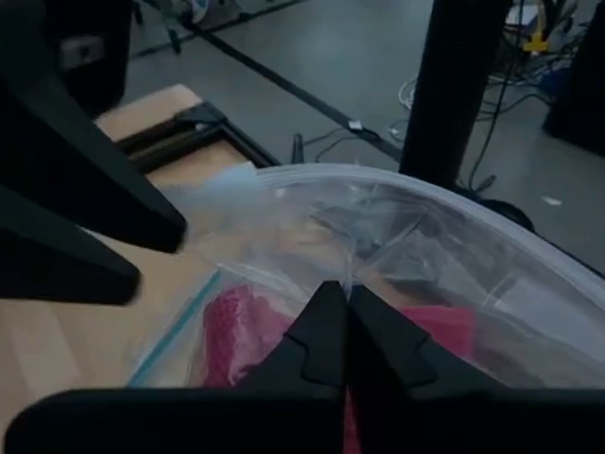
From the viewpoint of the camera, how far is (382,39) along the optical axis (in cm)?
292.2

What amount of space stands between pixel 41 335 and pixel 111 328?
0.07m

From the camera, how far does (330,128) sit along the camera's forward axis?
7.237 feet

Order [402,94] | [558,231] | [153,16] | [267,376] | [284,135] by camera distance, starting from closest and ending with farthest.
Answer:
[267,376], [558,231], [284,135], [402,94], [153,16]

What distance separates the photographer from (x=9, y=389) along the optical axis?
0.39 m

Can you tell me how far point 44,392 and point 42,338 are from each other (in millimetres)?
60

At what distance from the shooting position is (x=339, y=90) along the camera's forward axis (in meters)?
2.47

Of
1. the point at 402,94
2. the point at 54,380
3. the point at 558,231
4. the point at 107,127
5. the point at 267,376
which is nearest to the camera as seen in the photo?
the point at 267,376

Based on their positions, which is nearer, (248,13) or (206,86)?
(206,86)

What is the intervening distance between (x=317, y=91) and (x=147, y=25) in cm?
152.4

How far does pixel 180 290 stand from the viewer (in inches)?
18.25

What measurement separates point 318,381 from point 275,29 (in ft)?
11.00

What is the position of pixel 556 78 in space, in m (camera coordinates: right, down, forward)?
(1.504, -0.878, 2.497)

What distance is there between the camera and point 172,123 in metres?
0.65

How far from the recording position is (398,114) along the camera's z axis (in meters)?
2.28

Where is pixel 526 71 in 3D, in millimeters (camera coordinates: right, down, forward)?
(1382, -964, 2605)

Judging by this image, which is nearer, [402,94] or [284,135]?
[284,135]

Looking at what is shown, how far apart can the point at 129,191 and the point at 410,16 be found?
3543mm

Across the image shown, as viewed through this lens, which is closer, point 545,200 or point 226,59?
point 545,200

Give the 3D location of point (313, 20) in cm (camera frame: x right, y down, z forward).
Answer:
(8.2, -155.0, 317.2)

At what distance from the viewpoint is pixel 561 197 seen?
1.84 meters

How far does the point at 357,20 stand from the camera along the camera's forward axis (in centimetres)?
315.5

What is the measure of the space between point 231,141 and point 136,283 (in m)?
0.56
